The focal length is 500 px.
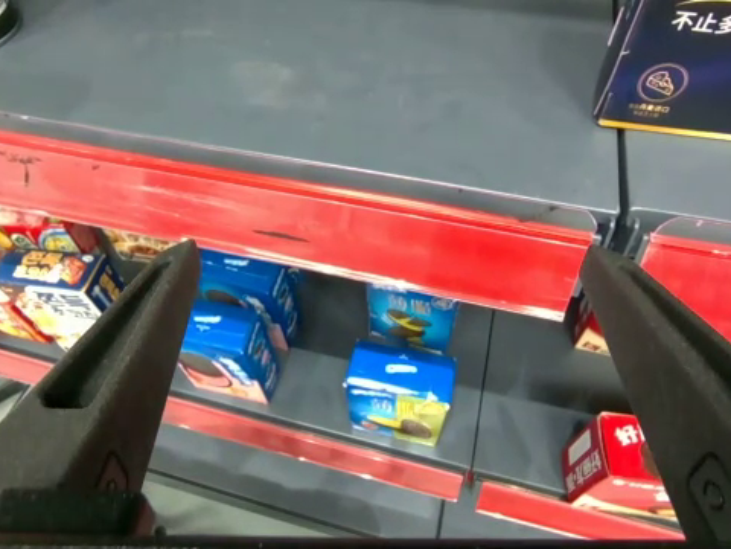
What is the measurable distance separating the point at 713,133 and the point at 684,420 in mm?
183

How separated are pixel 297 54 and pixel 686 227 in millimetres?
204

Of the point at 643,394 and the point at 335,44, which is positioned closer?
the point at 643,394

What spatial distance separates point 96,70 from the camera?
0.865 feet

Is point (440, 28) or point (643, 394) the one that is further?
point (440, 28)

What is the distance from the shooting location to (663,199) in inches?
7.84

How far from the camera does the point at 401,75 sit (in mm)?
253

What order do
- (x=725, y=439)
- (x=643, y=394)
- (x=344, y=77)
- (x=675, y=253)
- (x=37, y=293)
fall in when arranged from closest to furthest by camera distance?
1. (x=725, y=439)
2. (x=643, y=394)
3. (x=675, y=253)
4. (x=344, y=77)
5. (x=37, y=293)

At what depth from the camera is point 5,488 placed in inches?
2.47

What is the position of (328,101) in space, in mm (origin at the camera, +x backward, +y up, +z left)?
(-243, 85, 19)

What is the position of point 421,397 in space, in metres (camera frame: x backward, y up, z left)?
(-0.474, -0.117, -0.052)

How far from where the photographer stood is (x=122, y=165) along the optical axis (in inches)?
9.06

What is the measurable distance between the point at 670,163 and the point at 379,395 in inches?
13.62

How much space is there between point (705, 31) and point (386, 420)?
17.53 inches

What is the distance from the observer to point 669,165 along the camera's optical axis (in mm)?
210

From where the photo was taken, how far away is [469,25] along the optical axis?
0.276 m

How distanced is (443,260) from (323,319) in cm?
45.7

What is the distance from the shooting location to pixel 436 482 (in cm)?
57.7

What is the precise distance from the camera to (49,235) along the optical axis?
632 millimetres

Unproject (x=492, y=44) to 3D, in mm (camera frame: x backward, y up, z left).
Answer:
(-265, 123, -68)

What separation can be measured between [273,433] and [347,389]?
6.45 inches

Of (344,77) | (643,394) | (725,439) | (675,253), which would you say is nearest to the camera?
(725,439)

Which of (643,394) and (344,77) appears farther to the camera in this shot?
(344,77)
